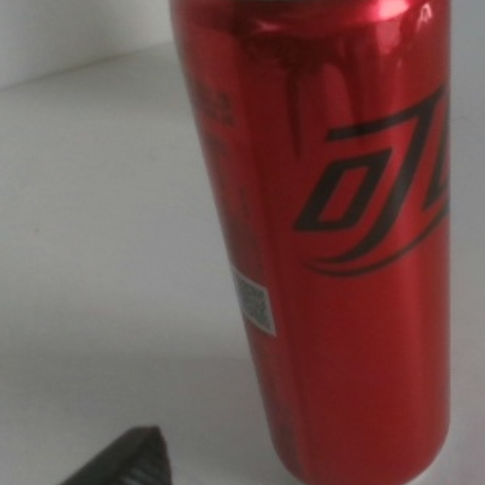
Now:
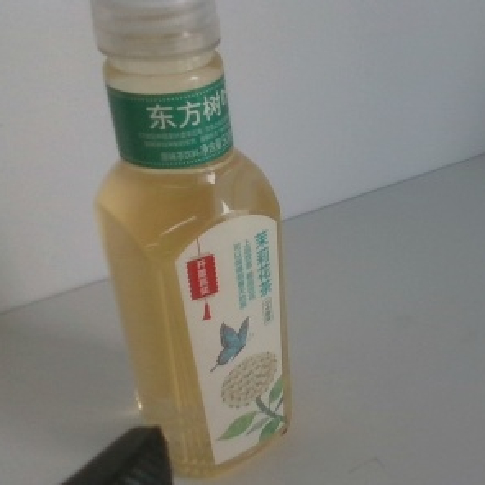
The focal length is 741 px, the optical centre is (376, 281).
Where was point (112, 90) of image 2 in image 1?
out of view
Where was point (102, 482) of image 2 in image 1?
on the gripper
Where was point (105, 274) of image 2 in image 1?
hidden
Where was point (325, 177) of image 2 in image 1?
out of view
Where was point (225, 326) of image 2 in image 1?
out of view
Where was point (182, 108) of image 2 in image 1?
out of view
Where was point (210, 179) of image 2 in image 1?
out of view
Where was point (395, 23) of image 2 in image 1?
out of view
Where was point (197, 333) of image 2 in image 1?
out of view
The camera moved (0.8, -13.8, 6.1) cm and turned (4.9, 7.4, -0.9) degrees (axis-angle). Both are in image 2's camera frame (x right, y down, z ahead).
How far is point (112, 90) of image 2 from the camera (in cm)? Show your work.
Match in image 1: out of view, so can't triangulate
Estimated depth ≈ 25.0 cm
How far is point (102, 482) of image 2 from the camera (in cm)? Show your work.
Match in image 1: it moves with the camera, so can't triangulate
Estimated depth ≈ 9.6 cm
